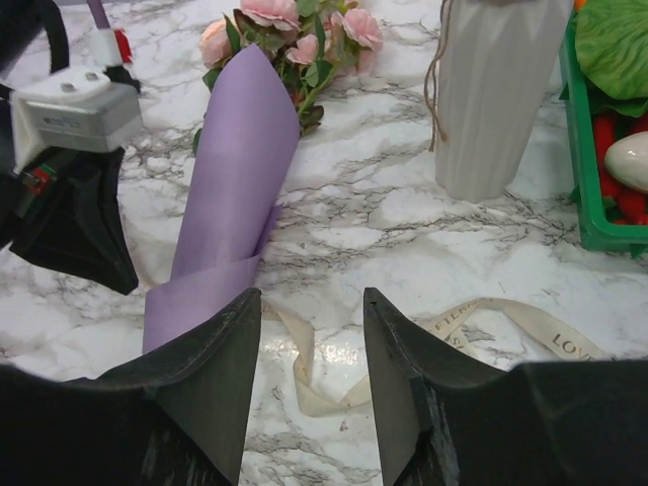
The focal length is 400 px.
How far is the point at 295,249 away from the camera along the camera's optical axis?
430 mm

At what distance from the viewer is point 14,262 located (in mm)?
507

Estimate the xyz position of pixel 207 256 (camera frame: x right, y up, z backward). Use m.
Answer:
(-0.111, -0.011, -0.368)

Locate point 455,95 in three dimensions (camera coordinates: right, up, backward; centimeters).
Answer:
(9.7, 11.3, -29.8)

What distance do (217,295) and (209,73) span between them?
0.282 m

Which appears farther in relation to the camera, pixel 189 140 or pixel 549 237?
pixel 189 140

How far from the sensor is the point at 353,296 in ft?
1.295

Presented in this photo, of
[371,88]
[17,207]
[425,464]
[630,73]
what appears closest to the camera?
[425,464]

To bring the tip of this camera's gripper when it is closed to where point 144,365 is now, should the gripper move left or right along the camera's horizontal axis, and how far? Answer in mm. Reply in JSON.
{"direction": "left", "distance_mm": 31}

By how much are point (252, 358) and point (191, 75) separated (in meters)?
0.564

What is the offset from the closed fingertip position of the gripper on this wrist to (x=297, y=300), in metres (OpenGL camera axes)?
(-0.024, -0.036, -0.256)

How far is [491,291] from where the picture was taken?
1.210 ft

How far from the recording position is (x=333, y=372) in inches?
14.52

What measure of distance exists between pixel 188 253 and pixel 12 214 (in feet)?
0.477

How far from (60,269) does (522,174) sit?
431mm

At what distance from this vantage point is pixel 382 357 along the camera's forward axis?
0.099 meters

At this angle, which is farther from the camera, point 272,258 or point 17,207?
point 272,258

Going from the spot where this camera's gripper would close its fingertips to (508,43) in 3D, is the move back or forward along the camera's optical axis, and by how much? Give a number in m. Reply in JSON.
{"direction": "forward", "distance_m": 0.092}

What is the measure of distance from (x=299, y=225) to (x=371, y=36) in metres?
0.242

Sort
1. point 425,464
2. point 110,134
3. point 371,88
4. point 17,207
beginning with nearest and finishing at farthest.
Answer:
point 425,464 → point 110,134 → point 17,207 → point 371,88

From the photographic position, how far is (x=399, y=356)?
0.272 ft

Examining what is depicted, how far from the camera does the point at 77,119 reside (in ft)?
0.658

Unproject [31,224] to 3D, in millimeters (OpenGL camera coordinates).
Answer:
(-192, 14, -256)

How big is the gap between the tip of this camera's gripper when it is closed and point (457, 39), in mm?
208

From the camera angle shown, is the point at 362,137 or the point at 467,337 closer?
the point at 467,337

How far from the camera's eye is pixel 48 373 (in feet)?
1.415

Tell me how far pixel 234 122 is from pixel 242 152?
35mm
